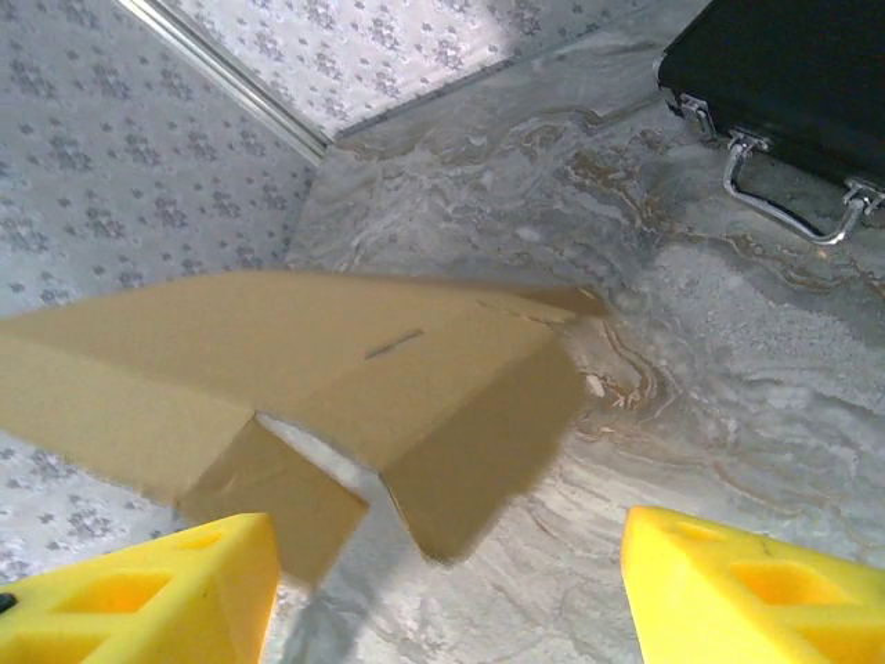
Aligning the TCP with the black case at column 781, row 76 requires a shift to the right.
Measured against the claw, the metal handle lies right.
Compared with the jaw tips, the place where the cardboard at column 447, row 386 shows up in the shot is higher.
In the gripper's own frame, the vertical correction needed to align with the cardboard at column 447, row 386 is 2.6 centimetres down.
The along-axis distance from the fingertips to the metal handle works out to 25.9 centimetres.
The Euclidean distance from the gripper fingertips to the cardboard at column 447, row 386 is 9.7 centimetres.
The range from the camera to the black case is 35.6 centimetres.
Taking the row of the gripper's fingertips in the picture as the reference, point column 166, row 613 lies below it.
